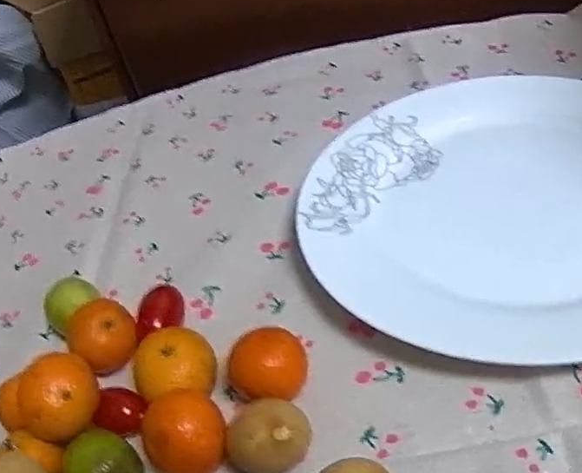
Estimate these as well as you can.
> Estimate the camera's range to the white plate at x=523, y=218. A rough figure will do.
About 28 centimeters.
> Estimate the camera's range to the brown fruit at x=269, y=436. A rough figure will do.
About 20 centimeters.
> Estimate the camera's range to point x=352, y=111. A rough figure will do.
About 38 centimeters.
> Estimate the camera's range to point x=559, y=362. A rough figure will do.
About 20 centimeters.
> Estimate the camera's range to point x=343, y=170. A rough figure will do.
About 32 centimeters.
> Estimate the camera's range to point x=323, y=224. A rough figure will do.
About 29 centimeters.
